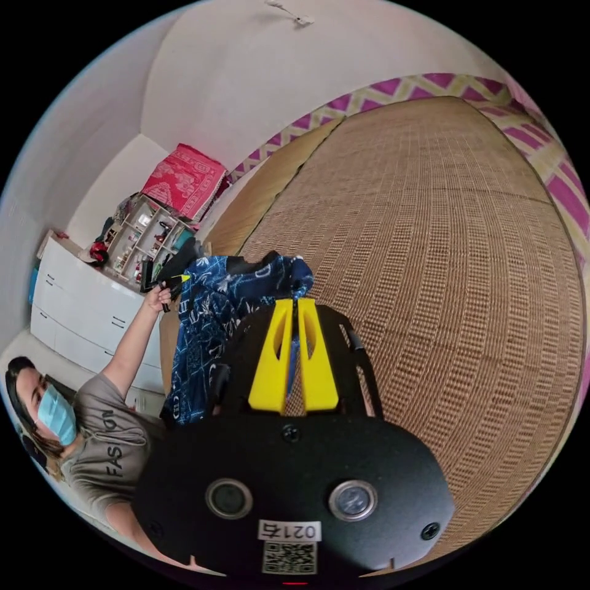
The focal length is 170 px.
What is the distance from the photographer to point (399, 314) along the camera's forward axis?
0.270 m

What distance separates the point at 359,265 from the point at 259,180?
5.159ft

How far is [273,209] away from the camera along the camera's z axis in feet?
2.703

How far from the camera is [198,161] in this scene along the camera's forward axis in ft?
7.256

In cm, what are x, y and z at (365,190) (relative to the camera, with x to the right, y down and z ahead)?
(21.8, -35.3, 47.1)

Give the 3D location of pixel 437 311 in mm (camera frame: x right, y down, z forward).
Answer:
(228, 18, 228)

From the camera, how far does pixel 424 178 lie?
0.336 m

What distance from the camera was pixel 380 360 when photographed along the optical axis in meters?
0.259

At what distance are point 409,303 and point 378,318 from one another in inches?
2.36

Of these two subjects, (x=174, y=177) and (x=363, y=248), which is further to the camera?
(x=174, y=177)

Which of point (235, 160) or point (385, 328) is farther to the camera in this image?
point (235, 160)

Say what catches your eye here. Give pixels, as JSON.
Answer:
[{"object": "black collar", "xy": [246, 266]}, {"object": "shirt", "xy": [209, 319]}, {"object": "person", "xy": [93, 437]}, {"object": "cluttered shelf", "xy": [144, 236]}]

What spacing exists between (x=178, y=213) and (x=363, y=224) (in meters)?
3.260

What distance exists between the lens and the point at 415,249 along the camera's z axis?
295 millimetres

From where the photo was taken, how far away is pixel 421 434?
0.540 feet

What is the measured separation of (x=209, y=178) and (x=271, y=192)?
2.479 m

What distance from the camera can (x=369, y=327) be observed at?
29.4cm

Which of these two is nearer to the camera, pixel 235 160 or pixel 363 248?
pixel 363 248
